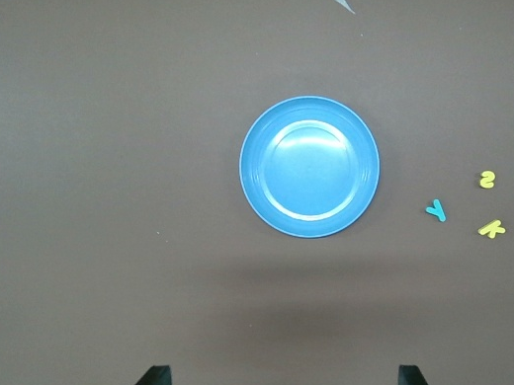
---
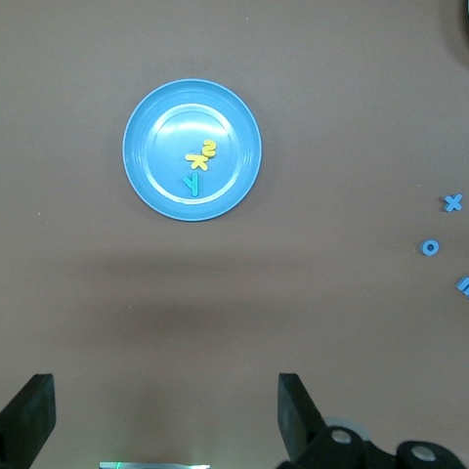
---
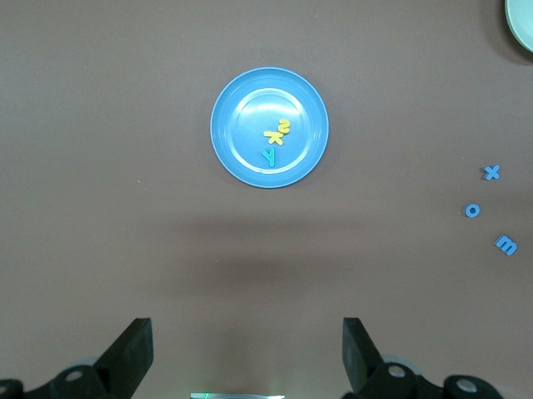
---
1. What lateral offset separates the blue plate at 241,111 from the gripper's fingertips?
3.7 centimetres to the left
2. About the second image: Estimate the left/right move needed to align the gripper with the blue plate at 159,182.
3.8 centimetres to the left
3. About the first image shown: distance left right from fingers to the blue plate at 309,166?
0.9 centimetres to the right
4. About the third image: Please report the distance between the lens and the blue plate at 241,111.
approx. 54.9 centimetres
